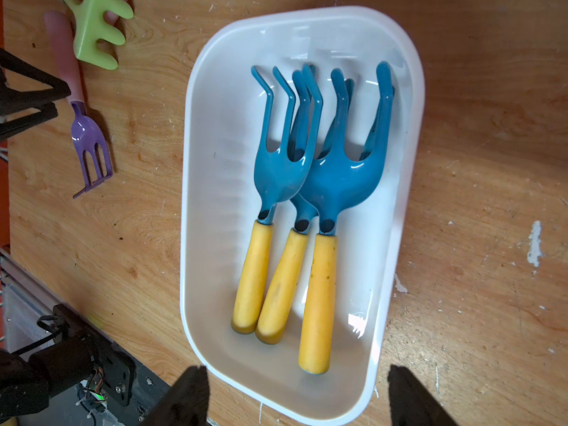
The vertical direction in the picture that takes the shallow white plastic tub near (345, 39) to the yellow handle near (321, 297) is down.
compared to the yellow handle near (321, 297), the pink handle near (55, 21) is more to the left in this shot.
If the shallow white plastic tub near (345, 39) were picked up and set down at the pink handle near (55, 21), it would have traveled across the image to the left.
